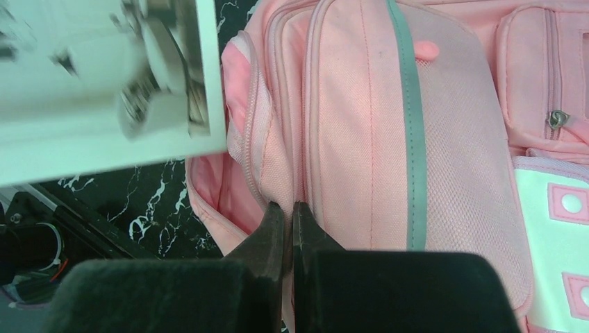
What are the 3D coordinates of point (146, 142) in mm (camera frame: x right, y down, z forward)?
(-89, -16, 180)

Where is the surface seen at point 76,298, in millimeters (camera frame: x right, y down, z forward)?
(-23, 14, 31)

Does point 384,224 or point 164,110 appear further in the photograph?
point 164,110

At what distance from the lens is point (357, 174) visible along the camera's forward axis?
14.8cm

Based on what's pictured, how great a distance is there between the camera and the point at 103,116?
168mm

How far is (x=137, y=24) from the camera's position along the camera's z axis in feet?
0.533

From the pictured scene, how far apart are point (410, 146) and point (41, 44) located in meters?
0.193

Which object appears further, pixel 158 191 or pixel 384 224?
pixel 158 191

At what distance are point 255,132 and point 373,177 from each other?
0.062 meters

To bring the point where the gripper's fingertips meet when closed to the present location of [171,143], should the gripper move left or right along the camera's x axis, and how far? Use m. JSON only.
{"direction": "left", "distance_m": 0.069}

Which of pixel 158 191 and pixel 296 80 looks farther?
pixel 158 191

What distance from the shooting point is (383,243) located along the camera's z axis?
5.64 inches

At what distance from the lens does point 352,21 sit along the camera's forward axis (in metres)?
0.168

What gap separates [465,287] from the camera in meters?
0.032

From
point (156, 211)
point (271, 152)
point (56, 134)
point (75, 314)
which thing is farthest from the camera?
point (156, 211)

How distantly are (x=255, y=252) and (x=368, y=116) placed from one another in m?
0.099

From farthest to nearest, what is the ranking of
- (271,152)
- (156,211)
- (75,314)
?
(156,211)
(271,152)
(75,314)

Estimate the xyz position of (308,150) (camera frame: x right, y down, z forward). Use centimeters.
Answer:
(0.6, -0.9, 14.8)

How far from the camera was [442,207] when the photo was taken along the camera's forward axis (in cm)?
14.9

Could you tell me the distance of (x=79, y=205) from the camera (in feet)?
1.391

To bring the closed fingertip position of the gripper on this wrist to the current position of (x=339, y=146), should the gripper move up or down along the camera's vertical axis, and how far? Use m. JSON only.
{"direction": "up", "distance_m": 0.029}

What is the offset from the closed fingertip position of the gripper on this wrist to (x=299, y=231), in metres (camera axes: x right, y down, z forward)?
(0.009, 0.003, -0.048)

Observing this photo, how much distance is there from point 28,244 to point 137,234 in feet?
0.431

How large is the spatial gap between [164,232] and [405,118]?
1.122 ft

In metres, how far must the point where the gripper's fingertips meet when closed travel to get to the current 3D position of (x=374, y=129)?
0.061

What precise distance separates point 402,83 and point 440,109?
0.030 meters

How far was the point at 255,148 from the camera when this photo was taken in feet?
0.460
